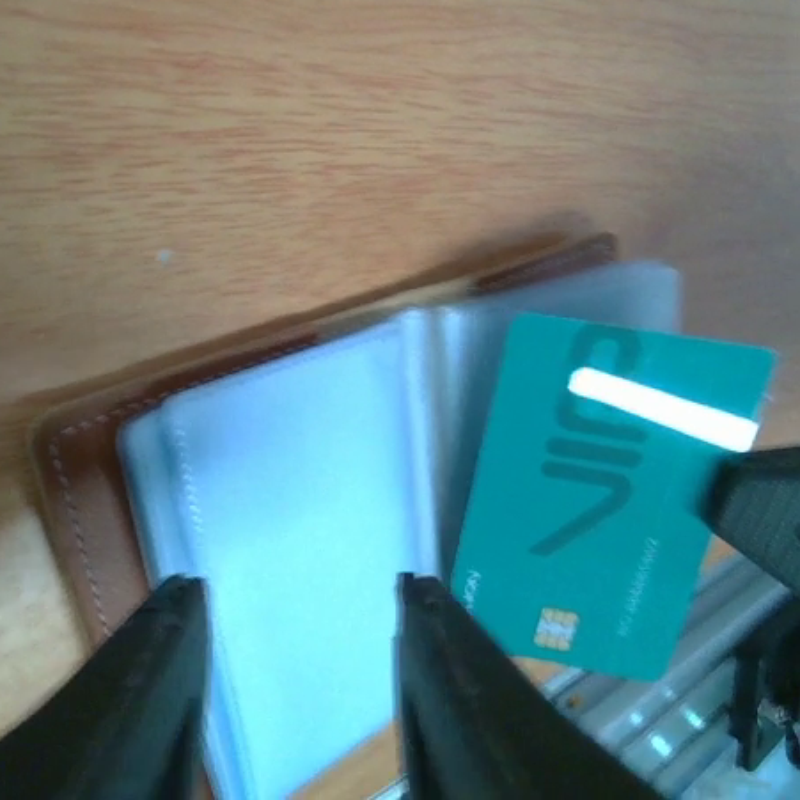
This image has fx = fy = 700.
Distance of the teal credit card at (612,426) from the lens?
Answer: Approximately 14.8 centimeters
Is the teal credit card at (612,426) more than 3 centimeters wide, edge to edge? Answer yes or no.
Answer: Yes
